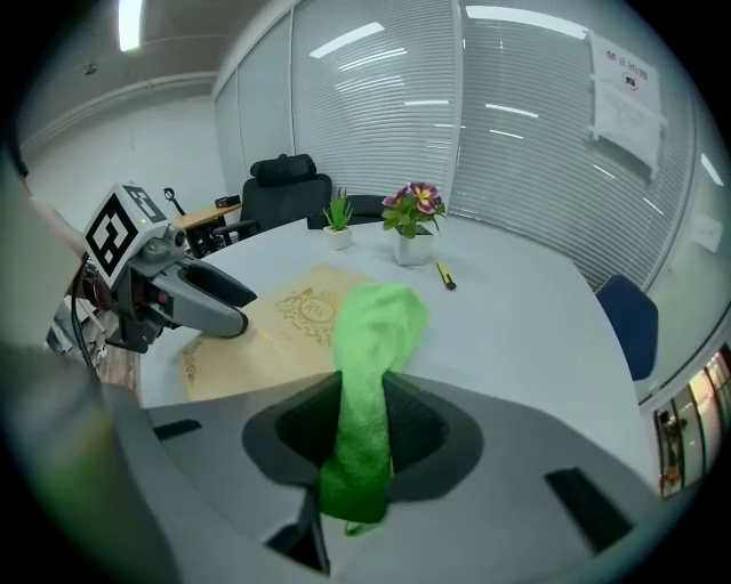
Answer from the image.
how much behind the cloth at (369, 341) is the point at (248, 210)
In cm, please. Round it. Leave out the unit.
81

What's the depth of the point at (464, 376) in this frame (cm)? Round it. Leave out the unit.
16

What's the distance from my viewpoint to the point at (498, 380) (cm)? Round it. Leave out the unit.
15

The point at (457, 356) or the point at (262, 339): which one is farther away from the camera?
point at (457, 356)

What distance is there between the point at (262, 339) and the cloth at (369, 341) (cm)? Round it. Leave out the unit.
11

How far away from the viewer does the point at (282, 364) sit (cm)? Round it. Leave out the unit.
12

